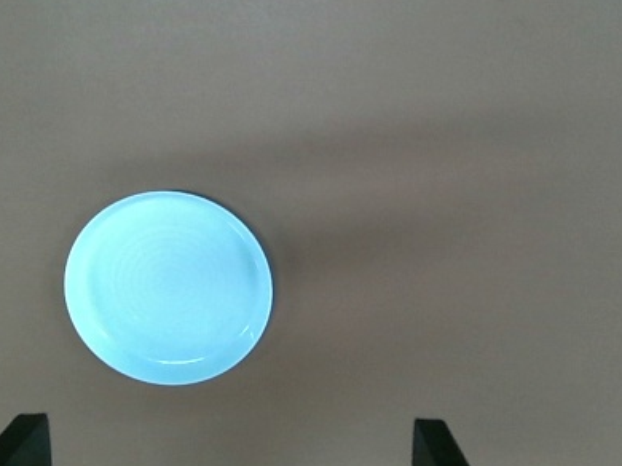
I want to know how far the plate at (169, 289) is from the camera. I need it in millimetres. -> 561 mm
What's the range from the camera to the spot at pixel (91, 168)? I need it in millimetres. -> 530 mm
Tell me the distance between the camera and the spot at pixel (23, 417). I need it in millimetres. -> 151 mm
